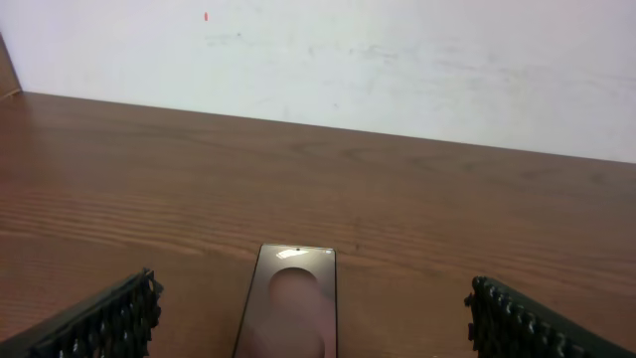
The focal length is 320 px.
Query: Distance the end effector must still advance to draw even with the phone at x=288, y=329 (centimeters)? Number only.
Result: 10.7
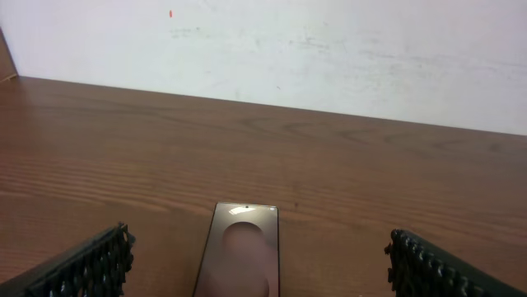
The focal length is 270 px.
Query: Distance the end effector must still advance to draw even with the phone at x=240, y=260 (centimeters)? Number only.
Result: 12.2
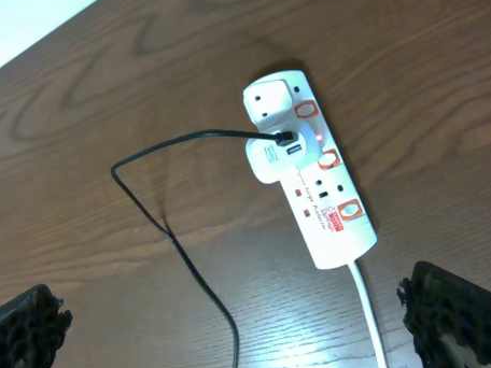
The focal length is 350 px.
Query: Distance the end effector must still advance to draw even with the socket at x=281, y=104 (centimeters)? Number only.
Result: 28.2
